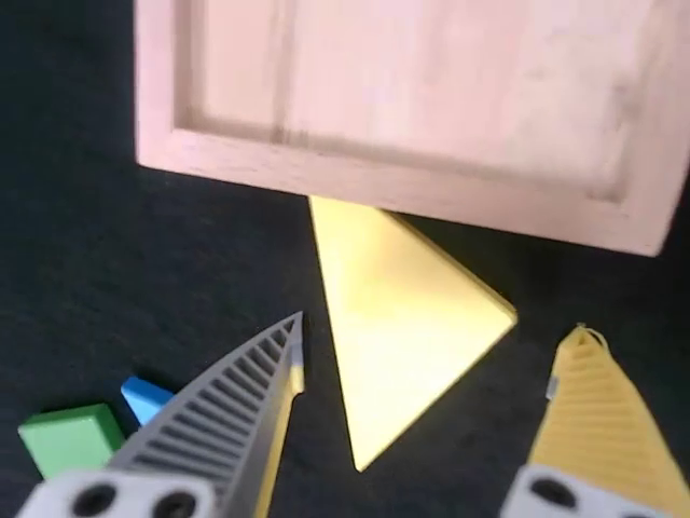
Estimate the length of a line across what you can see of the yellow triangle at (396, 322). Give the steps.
True size: about 4.9 cm
Edges: (332, 334), (508, 303)
Size in the image = sqrt((508 - 332)^2 + (334 - 303)^2) = 179 px
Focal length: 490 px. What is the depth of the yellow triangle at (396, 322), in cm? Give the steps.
Distance = focal length * true size / size in the image = 490 * 4.9 / 179 = 13.4 cm
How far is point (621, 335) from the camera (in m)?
0.130
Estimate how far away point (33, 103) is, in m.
0.144
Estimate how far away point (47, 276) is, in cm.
16.3
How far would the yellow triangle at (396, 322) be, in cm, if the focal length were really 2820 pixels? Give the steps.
Distance = focal length * true size / size in the image = 2820 * 4.9 / 179 = 77.2 cm
